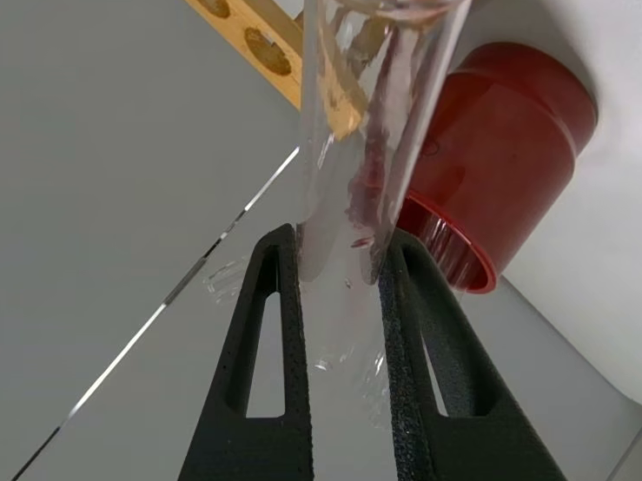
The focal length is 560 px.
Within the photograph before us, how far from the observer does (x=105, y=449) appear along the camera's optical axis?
0.399 m

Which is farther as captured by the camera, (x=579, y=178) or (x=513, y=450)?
(x=579, y=178)

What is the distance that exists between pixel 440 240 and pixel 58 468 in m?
0.317

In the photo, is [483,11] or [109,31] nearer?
[483,11]

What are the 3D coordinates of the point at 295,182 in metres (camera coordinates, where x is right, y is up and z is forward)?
(-0.020, 0.044, 0.439)

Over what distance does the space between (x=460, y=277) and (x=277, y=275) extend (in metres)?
0.175

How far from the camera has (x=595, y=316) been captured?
0.433 metres

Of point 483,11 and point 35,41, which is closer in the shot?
point 483,11

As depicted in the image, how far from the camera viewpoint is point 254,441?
77mm

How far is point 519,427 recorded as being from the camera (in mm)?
79

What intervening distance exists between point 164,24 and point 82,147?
107 millimetres

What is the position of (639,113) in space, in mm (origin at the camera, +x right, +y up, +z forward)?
(133, 53, 242)

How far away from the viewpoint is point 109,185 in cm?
39.6

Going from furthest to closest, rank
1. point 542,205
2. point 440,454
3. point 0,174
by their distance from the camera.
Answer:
point 0,174 > point 542,205 > point 440,454

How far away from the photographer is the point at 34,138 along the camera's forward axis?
38.0 cm

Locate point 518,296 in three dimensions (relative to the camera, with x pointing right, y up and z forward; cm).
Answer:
(17.3, -5.0, 49.9)

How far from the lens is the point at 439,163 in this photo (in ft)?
0.756

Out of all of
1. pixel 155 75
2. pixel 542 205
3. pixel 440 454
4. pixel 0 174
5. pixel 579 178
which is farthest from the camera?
pixel 155 75

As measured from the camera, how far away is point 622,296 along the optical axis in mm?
379

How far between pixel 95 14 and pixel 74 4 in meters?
0.015

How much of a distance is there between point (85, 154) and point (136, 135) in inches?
1.51

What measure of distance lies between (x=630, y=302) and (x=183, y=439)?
330 millimetres

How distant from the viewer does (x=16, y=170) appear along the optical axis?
0.377 meters
